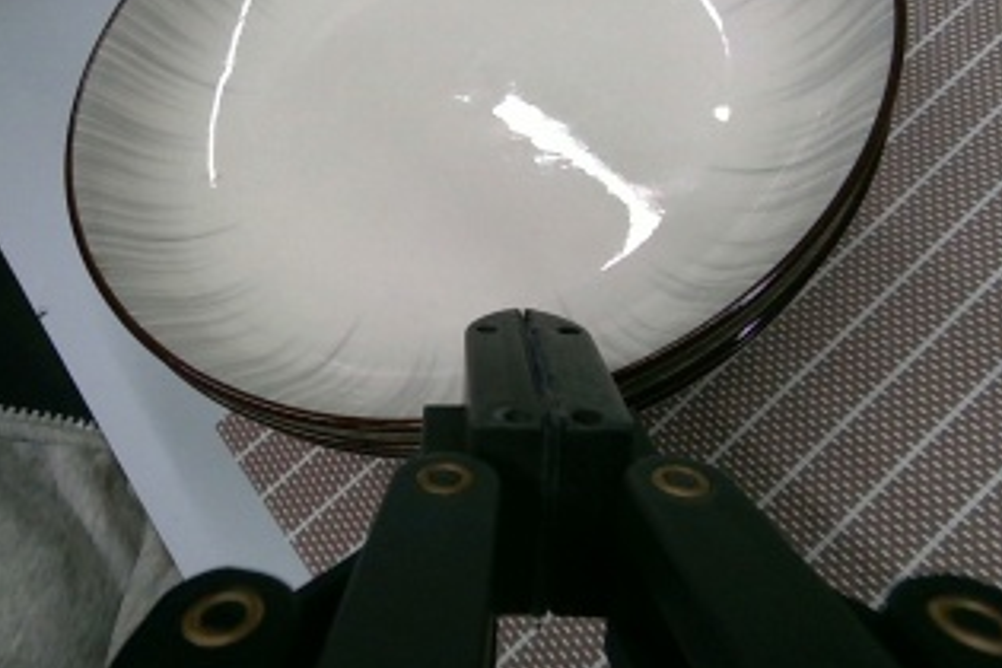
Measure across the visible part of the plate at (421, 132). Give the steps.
Real size ≈ 15.8 cm
Edge pixels: (71, 190), (863, 190)
Size in pixels = 863 - 71 = 792 px
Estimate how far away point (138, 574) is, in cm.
17.5
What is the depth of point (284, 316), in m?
0.164
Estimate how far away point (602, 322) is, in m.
0.141
